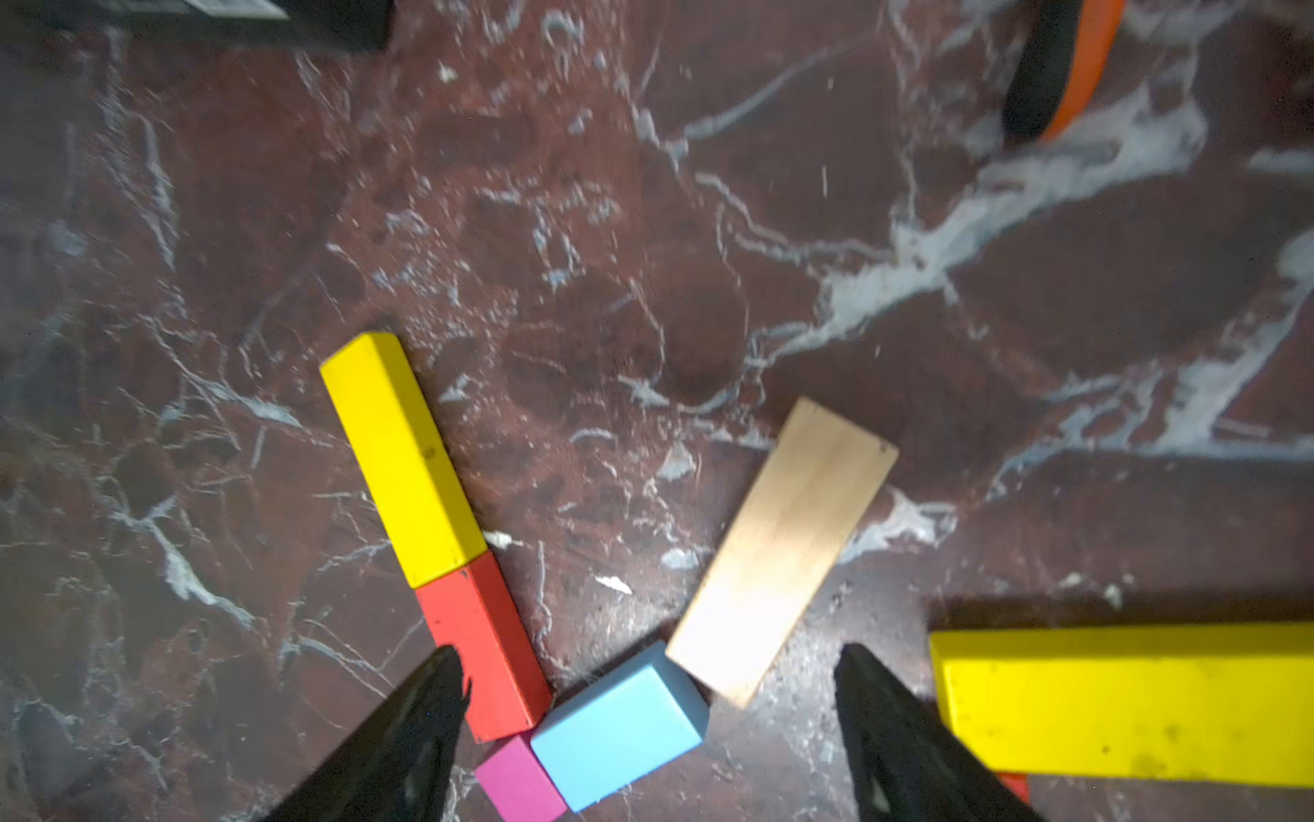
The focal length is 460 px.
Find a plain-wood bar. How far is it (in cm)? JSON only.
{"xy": [783, 548], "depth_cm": 13.7}
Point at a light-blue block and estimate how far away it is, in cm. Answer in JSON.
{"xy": [618, 725], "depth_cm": 15.8}
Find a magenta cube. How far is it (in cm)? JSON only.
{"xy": [518, 783], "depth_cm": 17.2}
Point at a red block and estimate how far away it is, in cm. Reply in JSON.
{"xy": [483, 648], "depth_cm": 17.2}
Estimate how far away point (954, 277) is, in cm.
13.1
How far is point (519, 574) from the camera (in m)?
0.183
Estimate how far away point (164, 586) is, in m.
0.251
